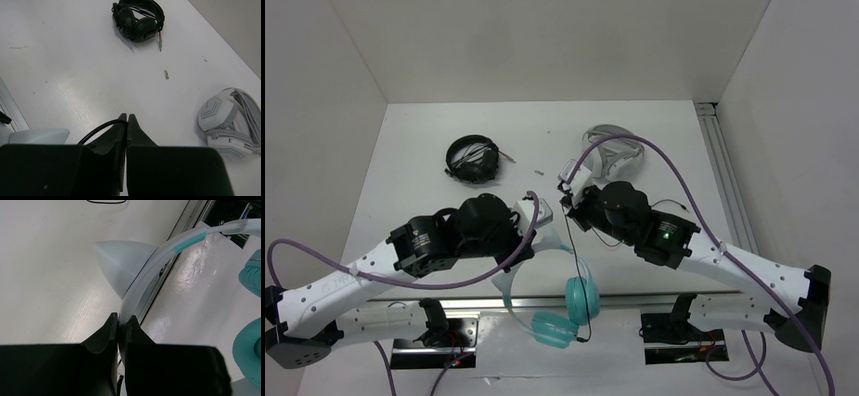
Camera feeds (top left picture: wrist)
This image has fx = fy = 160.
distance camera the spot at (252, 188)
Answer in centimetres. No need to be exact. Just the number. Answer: 43
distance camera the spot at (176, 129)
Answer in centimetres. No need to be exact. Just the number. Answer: 44
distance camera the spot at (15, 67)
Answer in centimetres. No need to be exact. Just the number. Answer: 40
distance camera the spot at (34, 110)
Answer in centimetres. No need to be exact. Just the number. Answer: 38
